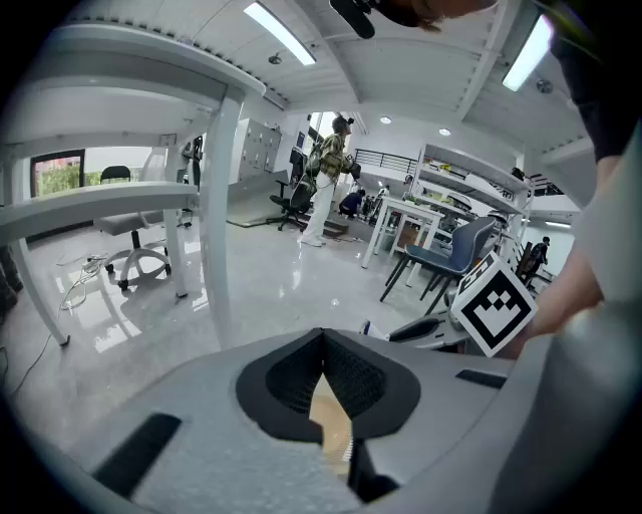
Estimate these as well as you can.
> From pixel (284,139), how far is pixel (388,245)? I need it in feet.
~11 feet
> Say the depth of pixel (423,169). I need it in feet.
~6 feet
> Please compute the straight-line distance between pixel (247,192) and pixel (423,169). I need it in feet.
~10 feet
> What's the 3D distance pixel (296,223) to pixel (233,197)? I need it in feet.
~4 feet
